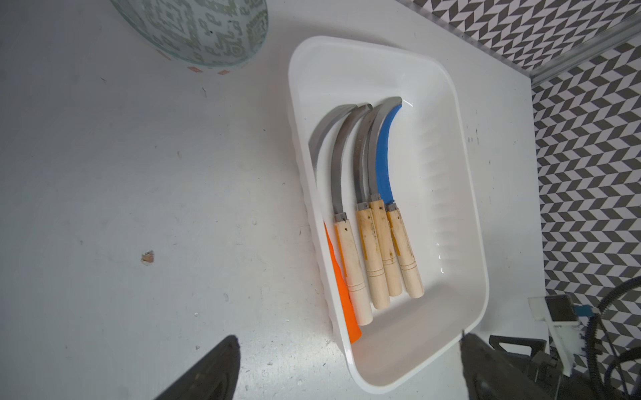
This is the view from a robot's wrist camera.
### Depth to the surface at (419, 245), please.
approx. 0.376 meters

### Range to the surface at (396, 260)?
approx. 0.328 meters

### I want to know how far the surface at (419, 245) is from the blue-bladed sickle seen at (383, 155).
approx. 0.151 meters

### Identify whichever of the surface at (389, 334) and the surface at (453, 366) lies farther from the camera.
the surface at (453, 366)

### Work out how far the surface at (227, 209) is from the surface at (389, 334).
approx. 0.252 meters

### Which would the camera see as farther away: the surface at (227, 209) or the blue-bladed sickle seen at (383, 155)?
the blue-bladed sickle seen at (383, 155)

